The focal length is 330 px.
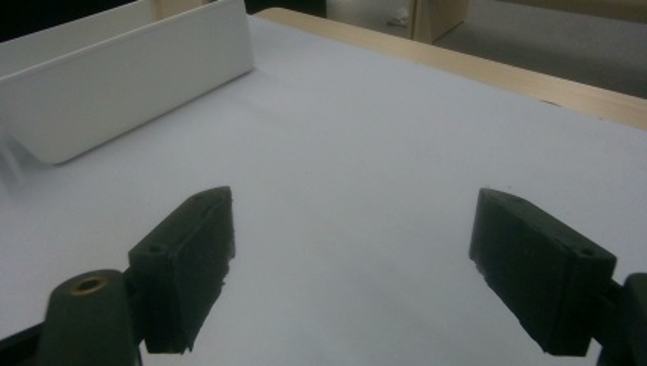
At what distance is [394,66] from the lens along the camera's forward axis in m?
0.412

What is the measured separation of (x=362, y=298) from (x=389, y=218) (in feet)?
0.221

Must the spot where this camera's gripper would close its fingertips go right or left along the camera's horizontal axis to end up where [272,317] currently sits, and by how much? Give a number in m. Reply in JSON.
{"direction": "left", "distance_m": 0.041}

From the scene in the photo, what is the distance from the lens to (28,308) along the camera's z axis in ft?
0.747

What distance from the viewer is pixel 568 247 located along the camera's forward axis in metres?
0.065

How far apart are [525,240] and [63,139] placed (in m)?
0.391

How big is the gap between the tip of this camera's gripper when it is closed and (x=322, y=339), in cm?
12.1

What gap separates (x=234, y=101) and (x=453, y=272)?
0.983 ft

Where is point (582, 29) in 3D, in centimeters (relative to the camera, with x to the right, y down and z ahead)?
(149.5, -88.4, 189.8)

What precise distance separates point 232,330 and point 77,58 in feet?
0.915

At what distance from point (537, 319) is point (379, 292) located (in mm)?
148

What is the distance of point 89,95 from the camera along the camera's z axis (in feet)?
1.042

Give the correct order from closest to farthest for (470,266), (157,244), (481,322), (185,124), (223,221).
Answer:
(157,244)
(223,221)
(481,322)
(470,266)
(185,124)

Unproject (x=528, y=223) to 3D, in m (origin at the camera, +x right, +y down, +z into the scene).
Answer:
(0.046, 0.009, 0.074)

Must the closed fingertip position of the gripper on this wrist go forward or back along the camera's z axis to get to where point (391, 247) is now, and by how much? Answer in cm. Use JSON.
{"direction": "forward", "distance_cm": 12.4}

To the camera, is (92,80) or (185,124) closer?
(92,80)

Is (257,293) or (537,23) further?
(537,23)

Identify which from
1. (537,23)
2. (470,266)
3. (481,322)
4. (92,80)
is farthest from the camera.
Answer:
(537,23)

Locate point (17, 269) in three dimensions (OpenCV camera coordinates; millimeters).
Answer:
(-233, 66, 252)

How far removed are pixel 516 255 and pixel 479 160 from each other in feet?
0.754

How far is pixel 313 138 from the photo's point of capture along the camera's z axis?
0.329 m

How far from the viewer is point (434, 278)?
0.711ft

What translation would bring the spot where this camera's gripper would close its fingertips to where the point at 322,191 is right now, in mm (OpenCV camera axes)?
(-9, 1, 167)

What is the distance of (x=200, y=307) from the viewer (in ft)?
0.246

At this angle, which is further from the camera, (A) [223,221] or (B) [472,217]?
(B) [472,217]

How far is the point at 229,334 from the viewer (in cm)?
20.3

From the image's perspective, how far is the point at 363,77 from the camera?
402mm
